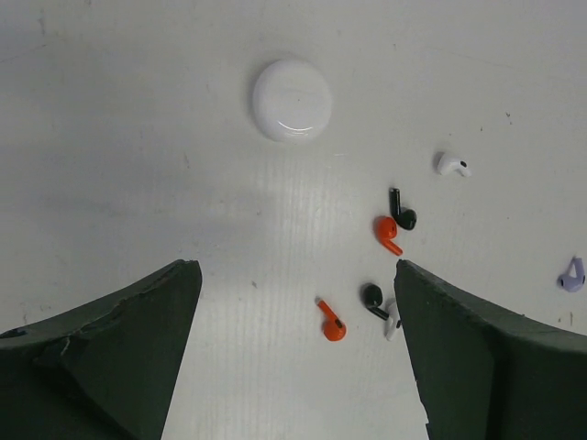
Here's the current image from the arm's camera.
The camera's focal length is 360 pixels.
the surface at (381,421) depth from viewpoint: 29.6 cm
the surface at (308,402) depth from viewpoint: 27.0 cm
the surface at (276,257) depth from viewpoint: 24.1 cm
